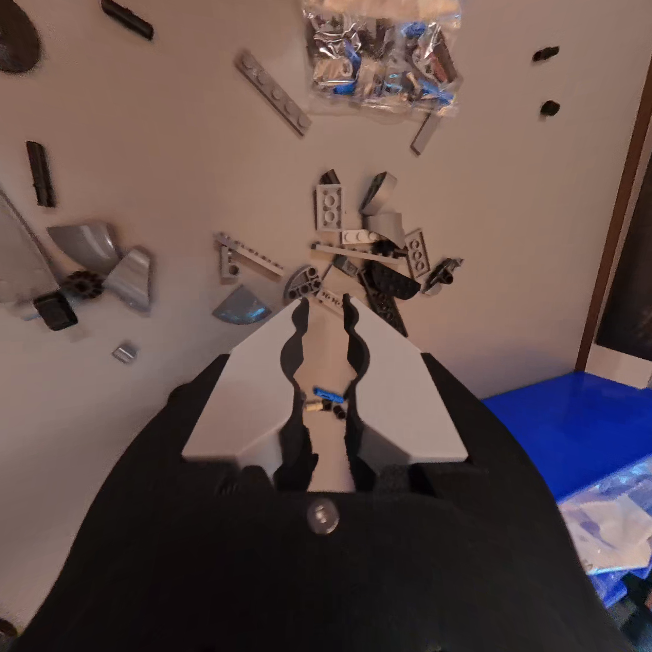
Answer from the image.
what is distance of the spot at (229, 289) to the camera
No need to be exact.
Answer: Somewhere near 16 centimetres.
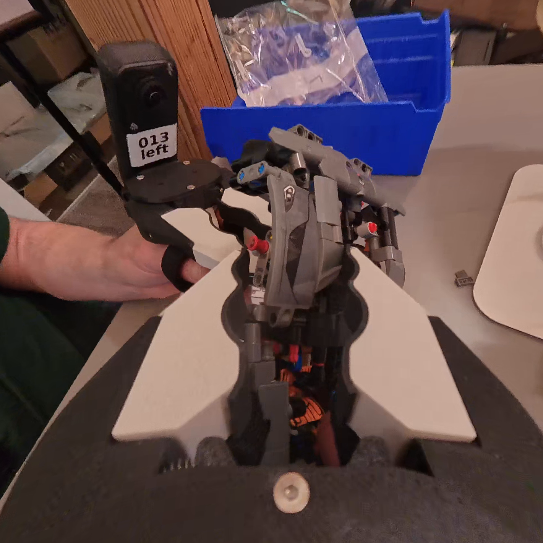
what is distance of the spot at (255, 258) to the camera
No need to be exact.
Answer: Somewhere near 15 centimetres.
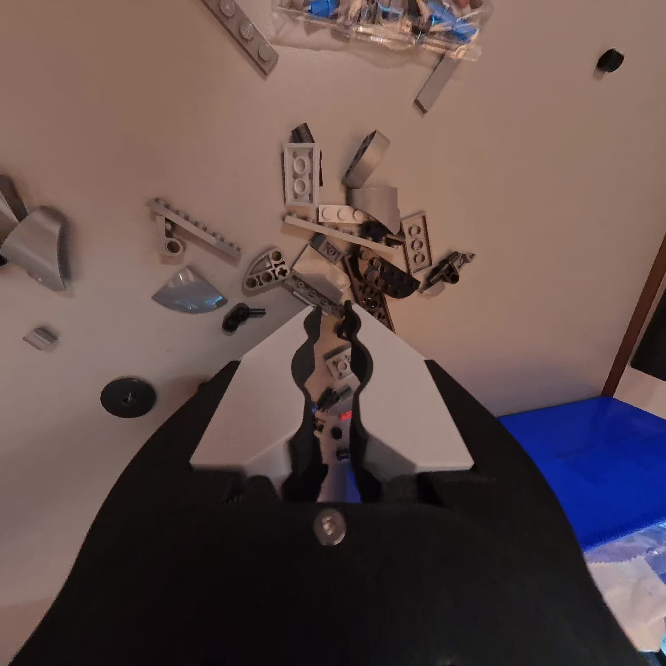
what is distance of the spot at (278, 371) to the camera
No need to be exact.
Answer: Somewhere near 9 centimetres.
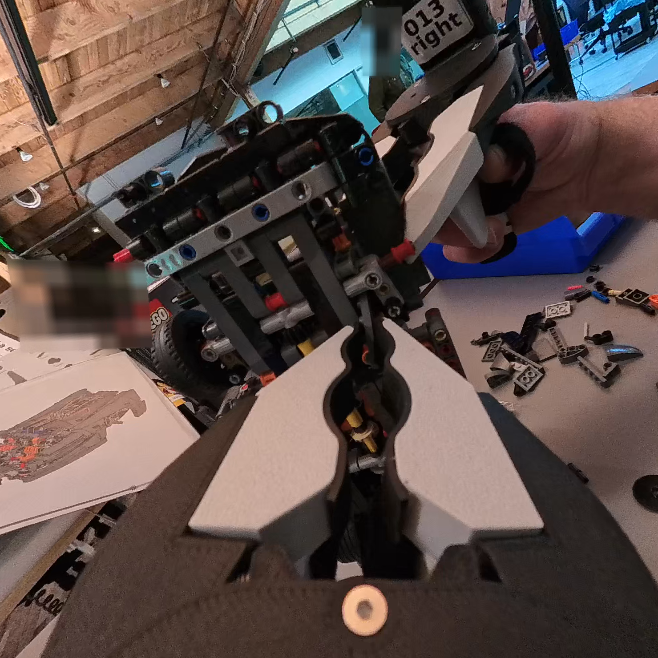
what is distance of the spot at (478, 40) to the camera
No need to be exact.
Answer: Somewhere near 21 centimetres.
